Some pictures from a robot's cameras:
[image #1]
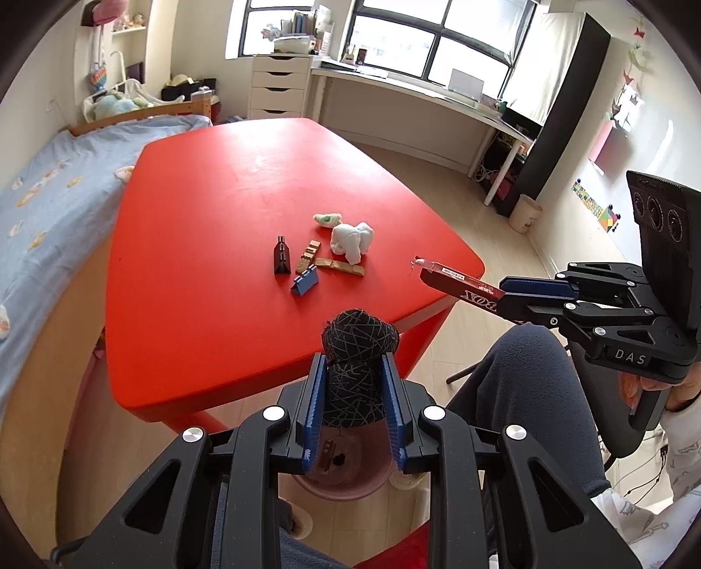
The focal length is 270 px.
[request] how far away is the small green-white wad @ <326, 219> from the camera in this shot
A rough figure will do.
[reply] 14 inches
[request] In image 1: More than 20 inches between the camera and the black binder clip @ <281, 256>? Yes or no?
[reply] No
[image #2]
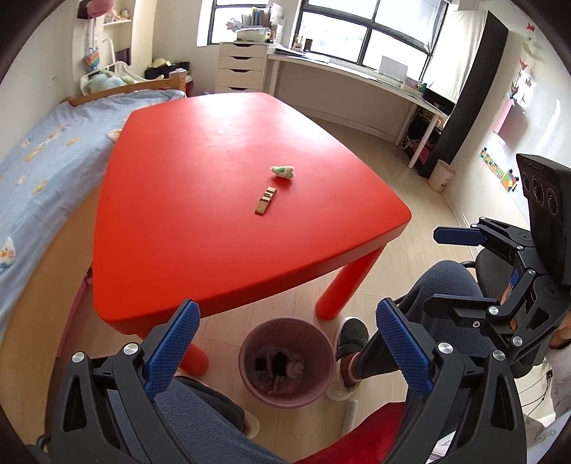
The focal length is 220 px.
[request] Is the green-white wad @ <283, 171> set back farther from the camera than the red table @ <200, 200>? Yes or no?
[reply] Yes
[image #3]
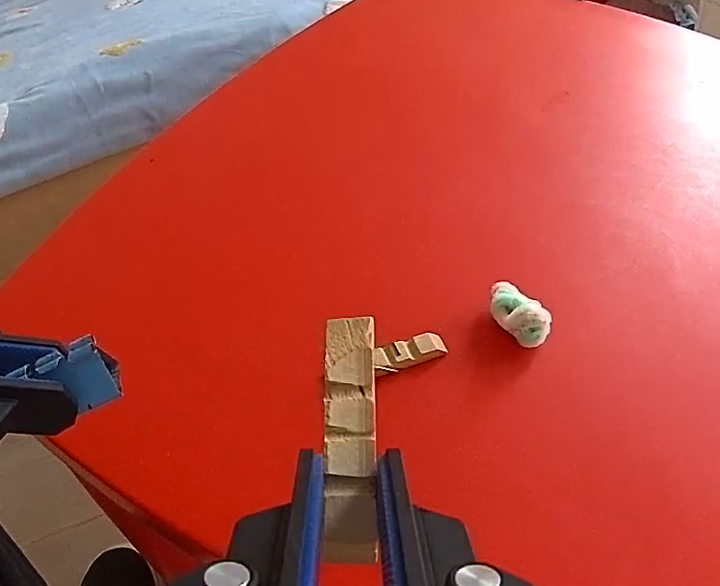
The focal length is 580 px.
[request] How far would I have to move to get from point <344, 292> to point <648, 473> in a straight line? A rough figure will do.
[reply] 7 inches
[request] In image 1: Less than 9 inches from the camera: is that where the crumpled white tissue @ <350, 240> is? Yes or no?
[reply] No
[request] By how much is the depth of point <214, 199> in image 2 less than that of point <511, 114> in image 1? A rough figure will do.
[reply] 47 inches
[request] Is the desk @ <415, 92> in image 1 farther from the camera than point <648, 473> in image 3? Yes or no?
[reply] Yes
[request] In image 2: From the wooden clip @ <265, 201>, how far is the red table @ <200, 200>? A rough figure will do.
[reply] 4 inches
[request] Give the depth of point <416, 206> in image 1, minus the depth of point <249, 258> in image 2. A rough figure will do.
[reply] 8 inches
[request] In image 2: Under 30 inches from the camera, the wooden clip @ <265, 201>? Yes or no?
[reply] Yes
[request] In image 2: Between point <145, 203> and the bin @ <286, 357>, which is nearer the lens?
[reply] Point <145, 203>
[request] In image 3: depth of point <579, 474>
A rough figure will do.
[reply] 9 inches
